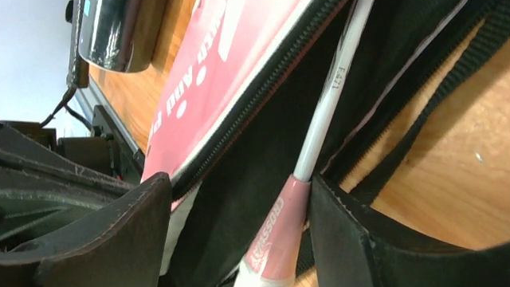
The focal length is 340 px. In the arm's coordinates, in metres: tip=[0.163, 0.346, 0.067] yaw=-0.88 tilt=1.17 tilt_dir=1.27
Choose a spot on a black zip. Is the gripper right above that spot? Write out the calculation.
Black zip: pixel (323, 7)
Where the gripper would land: (226, 180)
Gap right in the picture ≈ 0.056 m
Gap up in the picture ≈ 0.057 m
Picture right, in the arm's axes = (cos(yaw), sin(yaw)) = (cos(-0.88), sin(-0.88)) = (0.637, -0.771)
Picture up, in the arm's axes = (-sin(yaw), cos(yaw)) = (0.771, 0.637)
Move = gap right × picture right + gap up × picture up = 0.056 × (0.637, -0.771) + 0.057 × (0.771, 0.637) = (0.080, -0.007) m
New position = tip + move = (0.163, 0.346) + (0.080, -0.007) = (0.243, 0.339) m
Length of the move = √(0.080² + (-0.007)²) = 0.080 m
Lined up (within 0.02 m)? 0.080 ≥ 0.02, so no
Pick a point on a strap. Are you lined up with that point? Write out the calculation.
Strap: pixel (497, 33)
Where the gripper would land: (226, 180)
Gap right in the picture ≈ 0.084 m
Gap up in the picture ≈ 0.053 m
Picture right, in the arm's axes = (cos(yaw), sin(yaw)) = (cos(-0.88), sin(-0.88)) = (0.637, -0.771)
Picture up, in the arm's axes = (-sin(yaw), cos(yaw)) = (0.771, 0.637)
Move = gap right × picture right + gap up × picture up = 0.084 × (0.637, -0.771) + 0.053 × (0.771, 0.637) = (0.094, -0.031) m
New position = tip + move = (0.163, 0.346) + (0.094, -0.031) = (0.257, 0.315) m
Length of the move = √(0.094² + (-0.031)²) = 0.099 m
Lined up (within 0.02 m)? 0.099 ≥ 0.02, so no
